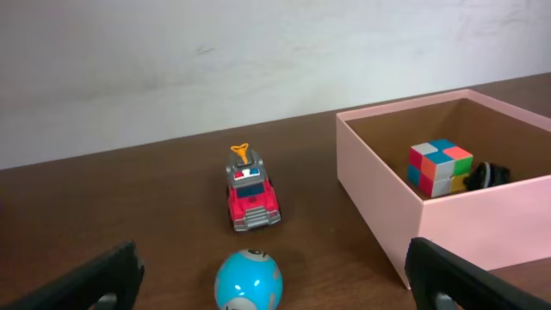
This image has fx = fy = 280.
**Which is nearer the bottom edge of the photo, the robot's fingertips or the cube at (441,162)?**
The robot's fingertips.

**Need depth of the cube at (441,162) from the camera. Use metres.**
Approx. 0.329m.

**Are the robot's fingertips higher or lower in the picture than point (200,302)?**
Higher.

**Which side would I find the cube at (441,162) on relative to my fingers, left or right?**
Right.

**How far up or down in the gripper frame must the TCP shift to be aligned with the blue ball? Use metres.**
Down 0.119m.

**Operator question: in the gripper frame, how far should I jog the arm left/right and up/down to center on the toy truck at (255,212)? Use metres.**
Left 0.024m / down 0.131m.

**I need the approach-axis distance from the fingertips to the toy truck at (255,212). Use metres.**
Approx. 0.194m.

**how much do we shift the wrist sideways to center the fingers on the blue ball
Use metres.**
Left 0.020m.

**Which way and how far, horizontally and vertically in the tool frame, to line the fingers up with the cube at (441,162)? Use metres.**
Right 0.196m / down 0.080m.

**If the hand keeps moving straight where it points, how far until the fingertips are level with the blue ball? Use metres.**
Approx. 0.088m.

